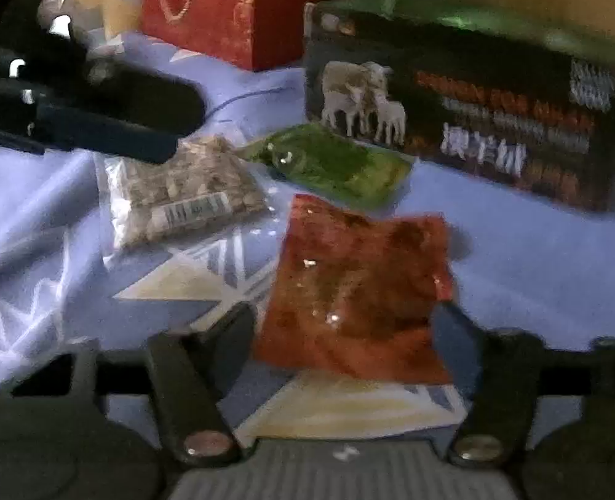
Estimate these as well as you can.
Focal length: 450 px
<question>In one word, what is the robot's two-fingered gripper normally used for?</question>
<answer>Grasping</answer>
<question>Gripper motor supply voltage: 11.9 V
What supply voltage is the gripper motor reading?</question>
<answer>The gripper motor supply voltage is 11.9 V.</answer>
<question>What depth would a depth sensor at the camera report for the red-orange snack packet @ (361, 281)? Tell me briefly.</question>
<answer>I'd say 163mm.</answer>
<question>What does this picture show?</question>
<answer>A robot gripper reaches over a patterned cloth holding several small sealed packets, with boxes behind them.</answer>
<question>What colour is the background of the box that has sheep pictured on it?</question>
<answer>Black</answer>
